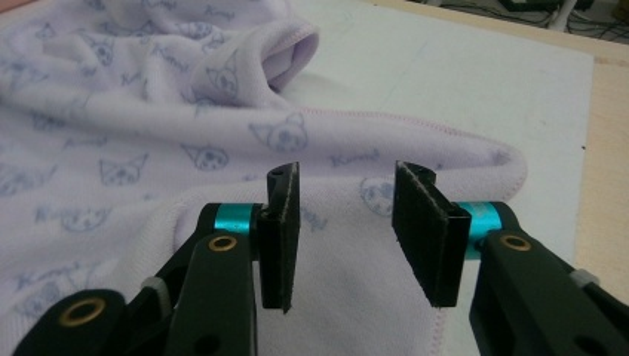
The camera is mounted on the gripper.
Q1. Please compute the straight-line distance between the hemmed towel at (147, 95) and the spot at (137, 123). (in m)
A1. About 0.028m, straight-line.

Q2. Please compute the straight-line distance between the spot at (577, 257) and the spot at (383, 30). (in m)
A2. About 0.230m, straight-line.

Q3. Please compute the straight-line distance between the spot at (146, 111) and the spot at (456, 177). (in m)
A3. About 0.177m, straight-line.

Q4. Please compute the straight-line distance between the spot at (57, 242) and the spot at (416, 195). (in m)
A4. About 0.158m, straight-line.

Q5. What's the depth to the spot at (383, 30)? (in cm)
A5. Looks like 29.5cm.

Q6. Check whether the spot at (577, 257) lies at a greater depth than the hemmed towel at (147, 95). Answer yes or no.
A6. no

